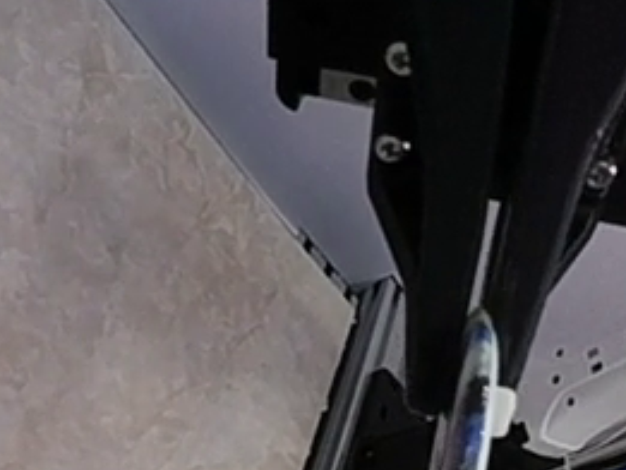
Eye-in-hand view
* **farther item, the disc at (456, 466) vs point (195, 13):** Point (195, 13).
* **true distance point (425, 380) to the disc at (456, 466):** 0.9 inches.
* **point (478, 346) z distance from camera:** 3.6 inches.
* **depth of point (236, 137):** 28.5 inches.
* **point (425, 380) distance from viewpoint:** 4.4 inches.
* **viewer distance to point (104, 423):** 17.9 inches.
